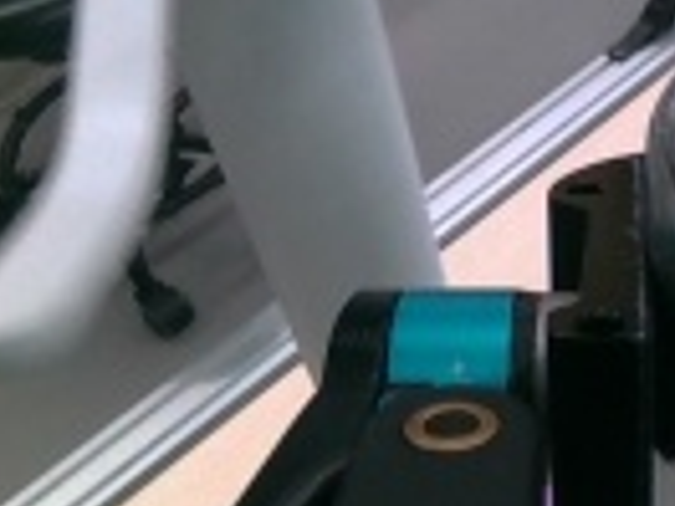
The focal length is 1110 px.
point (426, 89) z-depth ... 5.4 ft
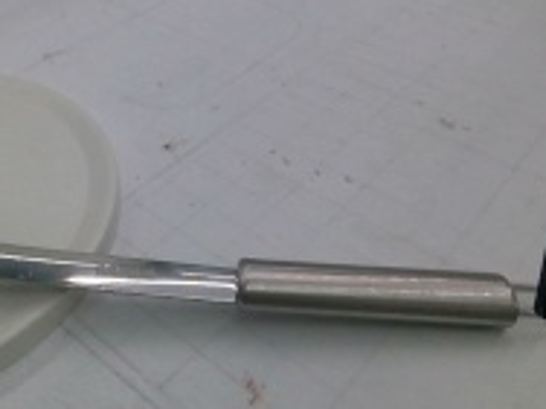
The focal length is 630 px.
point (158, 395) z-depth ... 0.7 ft
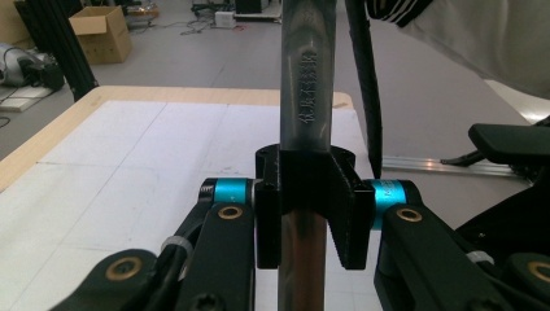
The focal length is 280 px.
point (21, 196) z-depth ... 1.2 ft
